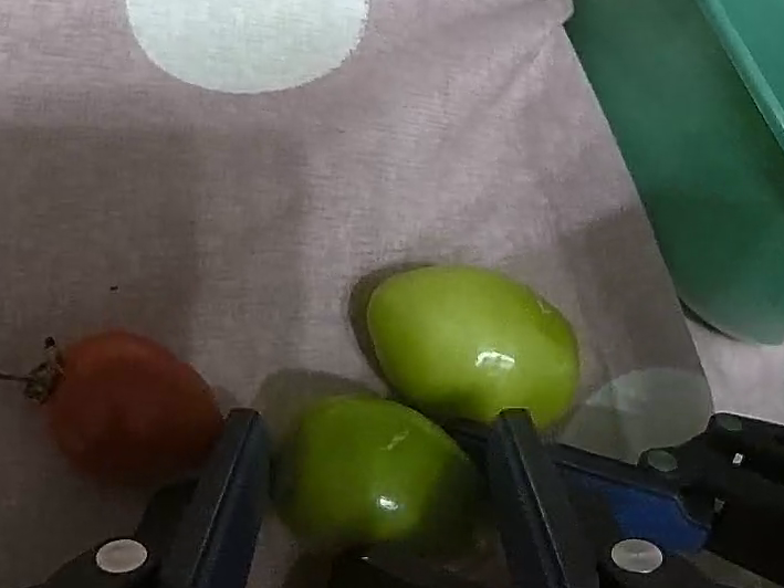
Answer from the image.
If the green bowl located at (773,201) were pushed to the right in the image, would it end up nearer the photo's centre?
no

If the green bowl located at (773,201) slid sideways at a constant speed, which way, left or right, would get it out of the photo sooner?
right

